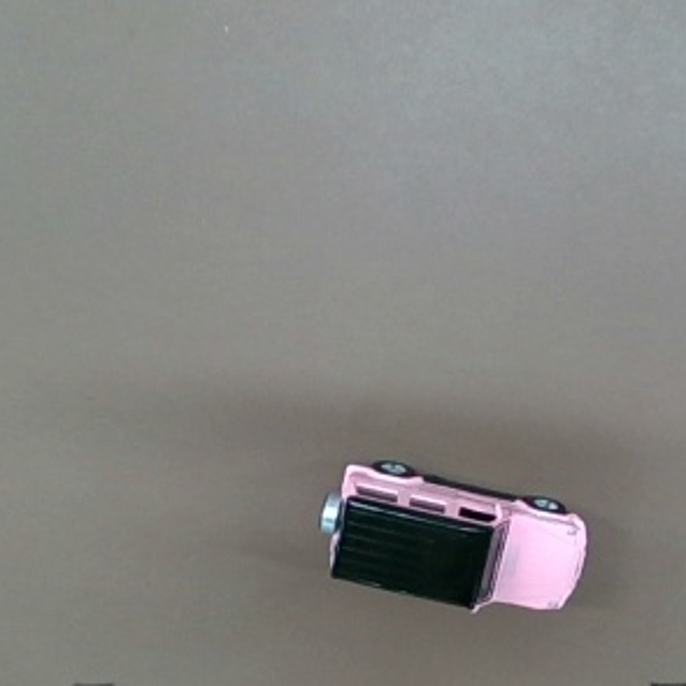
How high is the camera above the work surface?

About 0.446 m

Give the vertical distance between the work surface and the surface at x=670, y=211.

About 0.000 m

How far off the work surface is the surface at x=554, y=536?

About 0.030 m

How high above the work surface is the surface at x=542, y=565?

About 0.031 m

